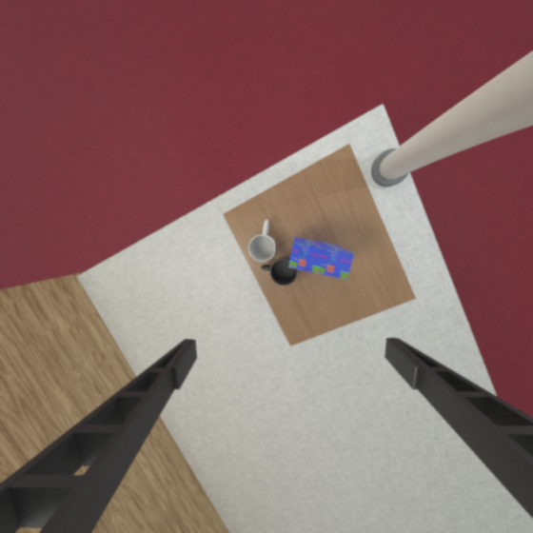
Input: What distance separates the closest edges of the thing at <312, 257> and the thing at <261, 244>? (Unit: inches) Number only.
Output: 1.7
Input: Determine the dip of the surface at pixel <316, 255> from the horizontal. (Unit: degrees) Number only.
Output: 0
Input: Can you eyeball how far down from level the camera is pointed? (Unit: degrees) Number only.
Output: 77
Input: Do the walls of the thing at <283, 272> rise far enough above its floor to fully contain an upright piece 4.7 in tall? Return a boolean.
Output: false
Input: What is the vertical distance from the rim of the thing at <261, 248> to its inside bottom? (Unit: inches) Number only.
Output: 2.6
